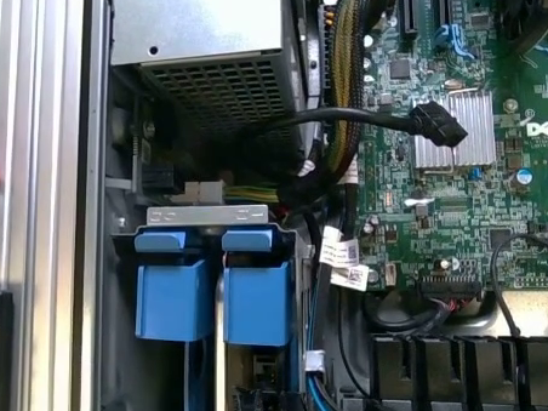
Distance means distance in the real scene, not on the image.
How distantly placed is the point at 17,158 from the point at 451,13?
0.32 meters

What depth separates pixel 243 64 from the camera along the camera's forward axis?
175 millimetres

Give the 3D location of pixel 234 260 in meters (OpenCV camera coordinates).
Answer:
(-0.014, 0.019, 0.166)

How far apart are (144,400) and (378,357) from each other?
0.345ft

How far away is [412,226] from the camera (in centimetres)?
29.3

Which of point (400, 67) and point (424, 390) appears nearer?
point (424, 390)

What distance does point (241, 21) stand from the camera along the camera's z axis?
0.17 meters

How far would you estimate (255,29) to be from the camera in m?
0.17

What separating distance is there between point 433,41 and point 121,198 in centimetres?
22.5

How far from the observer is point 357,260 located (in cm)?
23.8

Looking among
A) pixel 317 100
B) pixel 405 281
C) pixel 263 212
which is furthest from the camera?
pixel 317 100

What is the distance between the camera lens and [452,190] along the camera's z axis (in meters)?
0.29

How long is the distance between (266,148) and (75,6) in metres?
0.23

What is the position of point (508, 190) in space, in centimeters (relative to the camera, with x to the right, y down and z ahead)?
(13.6, -0.8, 29.0)

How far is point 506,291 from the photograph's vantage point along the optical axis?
293 millimetres

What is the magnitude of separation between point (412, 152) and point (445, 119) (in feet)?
0.21

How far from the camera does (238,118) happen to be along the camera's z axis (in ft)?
0.75

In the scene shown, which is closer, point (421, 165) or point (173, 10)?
point (173, 10)

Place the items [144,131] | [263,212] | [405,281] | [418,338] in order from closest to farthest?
[263,212], [144,131], [418,338], [405,281]

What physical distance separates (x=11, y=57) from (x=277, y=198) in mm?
279

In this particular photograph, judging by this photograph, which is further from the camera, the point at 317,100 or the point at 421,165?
the point at 317,100

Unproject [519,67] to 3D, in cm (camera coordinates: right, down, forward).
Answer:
(14.5, -8.2, 30.0)

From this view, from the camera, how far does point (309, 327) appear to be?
220 millimetres
